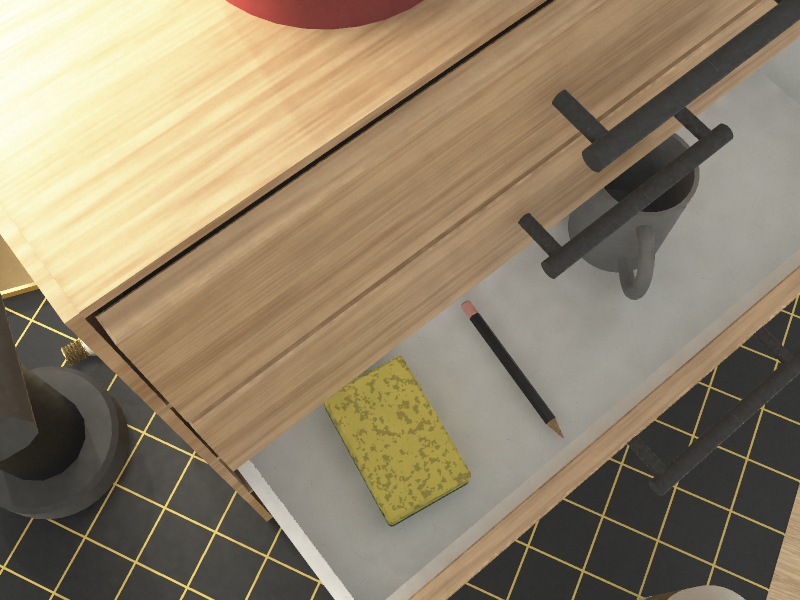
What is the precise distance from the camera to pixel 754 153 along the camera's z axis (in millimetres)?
669

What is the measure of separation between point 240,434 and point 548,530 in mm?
336

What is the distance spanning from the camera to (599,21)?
33.5 cm

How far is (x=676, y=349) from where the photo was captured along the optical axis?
61.4cm

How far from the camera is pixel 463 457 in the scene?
1.926ft

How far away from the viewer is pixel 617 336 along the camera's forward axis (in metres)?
0.617

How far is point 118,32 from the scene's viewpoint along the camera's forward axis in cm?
30.9

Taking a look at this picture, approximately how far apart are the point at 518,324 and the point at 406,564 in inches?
6.96

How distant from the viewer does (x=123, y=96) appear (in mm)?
300

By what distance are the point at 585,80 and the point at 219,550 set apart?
467 millimetres

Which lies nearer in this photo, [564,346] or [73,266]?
[73,266]

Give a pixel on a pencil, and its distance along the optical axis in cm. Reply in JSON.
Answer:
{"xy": [511, 366], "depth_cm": 60.1}

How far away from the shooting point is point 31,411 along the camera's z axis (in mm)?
526

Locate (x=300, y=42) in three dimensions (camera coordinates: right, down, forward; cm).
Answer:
(-3.4, -8.8, 30.8)

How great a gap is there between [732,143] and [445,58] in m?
0.436

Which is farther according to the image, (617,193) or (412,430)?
(617,193)

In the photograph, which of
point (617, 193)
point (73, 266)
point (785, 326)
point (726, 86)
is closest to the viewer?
point (73, 266)

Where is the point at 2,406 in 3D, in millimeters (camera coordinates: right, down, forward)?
(-220, 59, 500)
